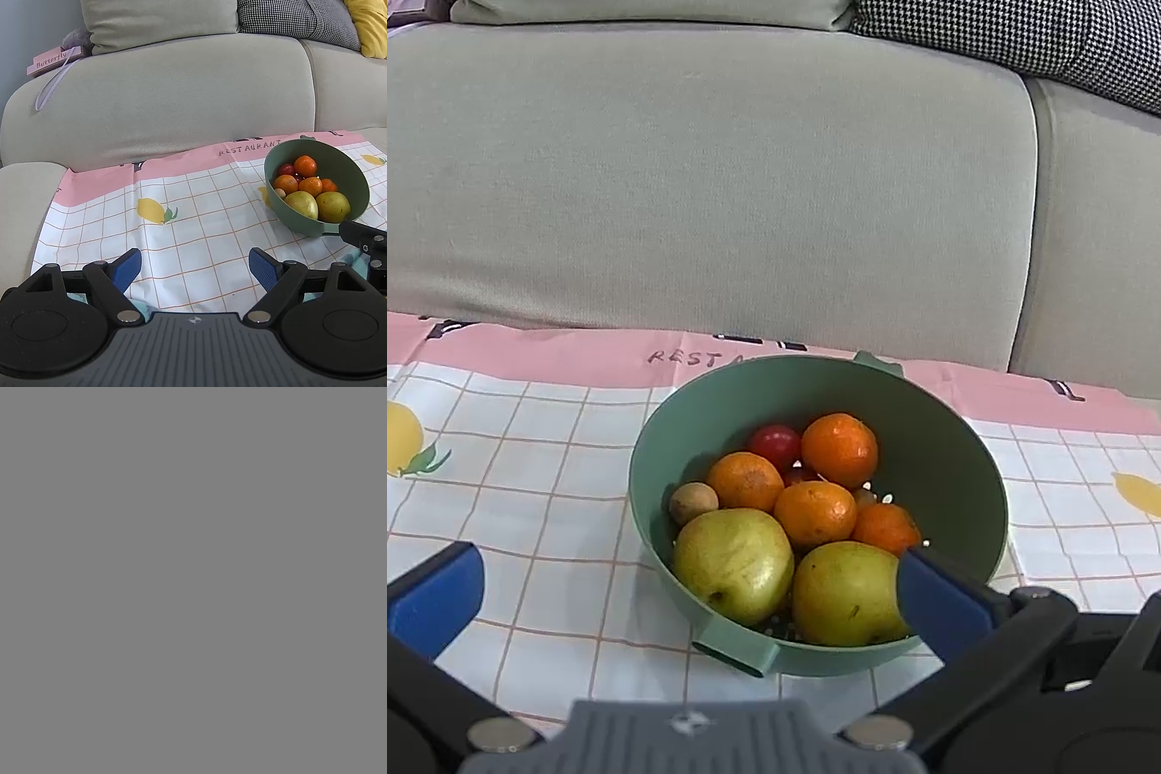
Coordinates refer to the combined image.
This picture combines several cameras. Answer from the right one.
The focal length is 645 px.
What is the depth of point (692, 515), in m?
0.351
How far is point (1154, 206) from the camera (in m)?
0.523
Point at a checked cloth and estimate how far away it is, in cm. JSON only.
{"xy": [531, 472], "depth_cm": 41.8}
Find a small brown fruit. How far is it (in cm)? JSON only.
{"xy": [694, 504], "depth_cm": 35.1}
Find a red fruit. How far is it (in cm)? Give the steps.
Position in the image: (777, 444)
Edges: (756, 430), (799, 459)
Size in pixels = sqrt((799 - 756)^2 + (459 - 430)^2) = 52 px
Actual size: about 3.2 cm
Distance = focal length * actual size / size in pixels = 645 * 3.2 / 52 = 39.7 cm
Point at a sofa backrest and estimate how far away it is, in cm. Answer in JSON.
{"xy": [617, 189], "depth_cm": 56.6}
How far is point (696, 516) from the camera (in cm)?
35.1
